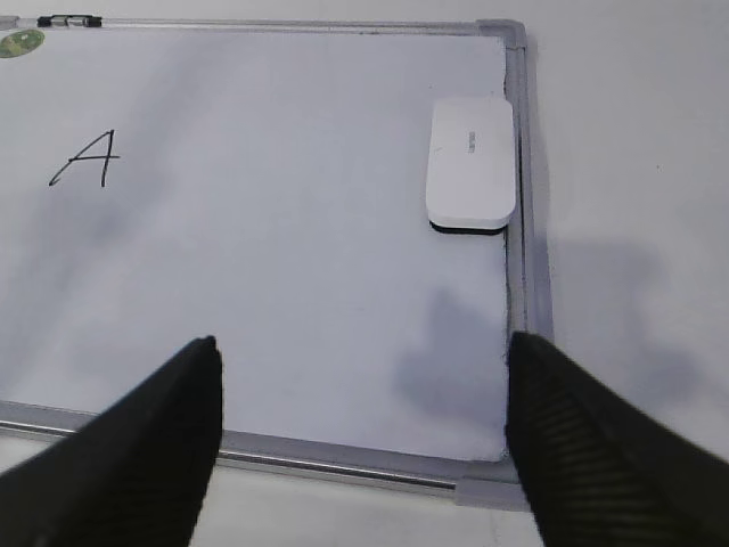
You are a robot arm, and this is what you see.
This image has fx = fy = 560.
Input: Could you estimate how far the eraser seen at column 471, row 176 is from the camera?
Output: 405 millimeters.
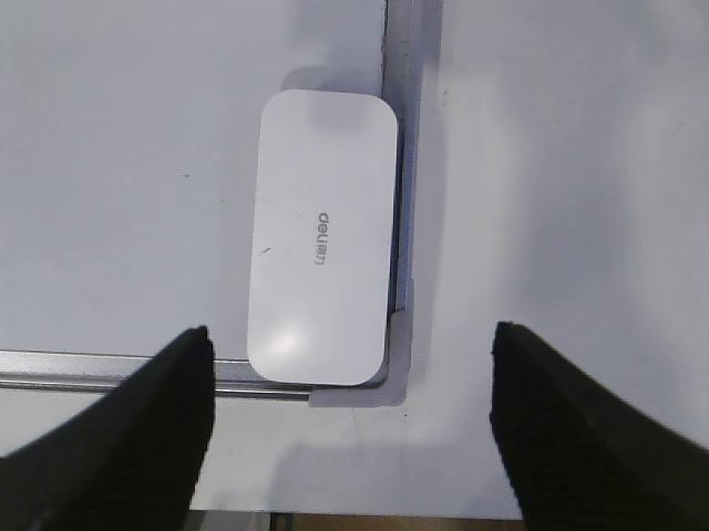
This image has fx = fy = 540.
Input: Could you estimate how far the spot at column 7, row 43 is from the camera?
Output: 262 millimeters.
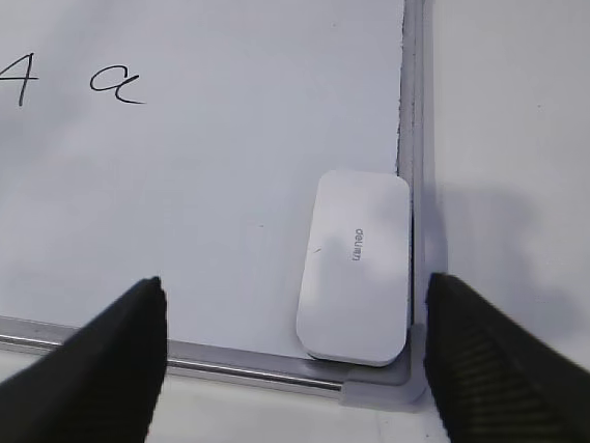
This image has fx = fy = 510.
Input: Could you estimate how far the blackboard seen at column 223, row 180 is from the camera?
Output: 387 millimeters.
